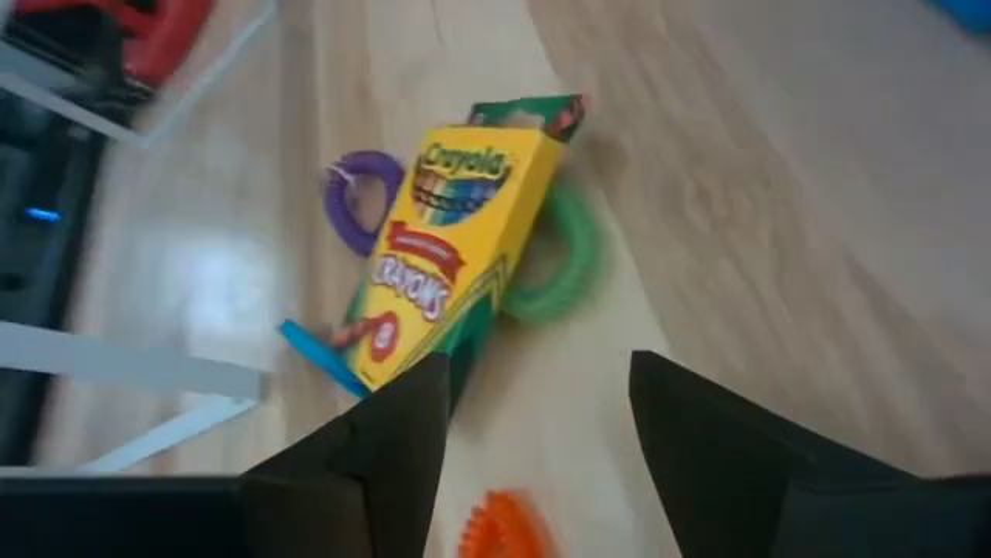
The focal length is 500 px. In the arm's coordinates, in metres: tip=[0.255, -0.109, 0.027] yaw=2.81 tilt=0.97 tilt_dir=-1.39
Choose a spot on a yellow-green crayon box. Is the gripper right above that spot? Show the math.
Yellow-green crayon box: at (459, 222)
Going straight down, the gripper lands at: (615, 401)
Offset right in the image ≈ -0.036 m
Offset up in the image ≈ 0.058 m
Image right, in the arm's axes = (cos(yaw), sin(yaw)) = (cos(2.81), sin(2.81)) = (-0.946, 0.326)
Image up, in the arm's axes = (-sin(yaw), cos(yaw)) = (-0.326, -0.946)
Move = offset right × image right + offset up × image up = -0.036 × (-0.946, 0.326) + 0.058 × (-0.326, -0.946) = (0.015, -0.067) m
Goal = tip + move = (0.255, -0.109) + (0.015, -0.067) = (0.270, -0.176) m
Distance to move = √(0.015² + (-0.067)²) = 0.069 m
Lined up (within 0.02 m)? 0.069 ≥ 0.02, so no
